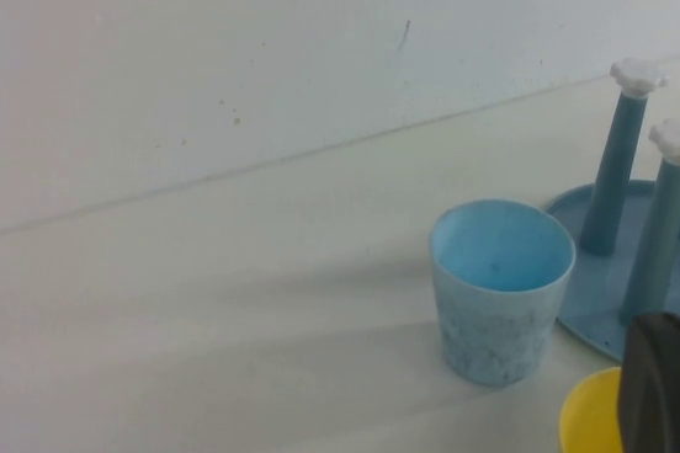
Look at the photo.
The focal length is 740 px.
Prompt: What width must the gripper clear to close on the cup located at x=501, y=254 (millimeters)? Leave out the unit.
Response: 72

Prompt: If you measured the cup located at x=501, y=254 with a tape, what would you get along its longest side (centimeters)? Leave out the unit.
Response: 10.7

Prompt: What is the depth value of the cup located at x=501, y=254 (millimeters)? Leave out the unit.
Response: 453

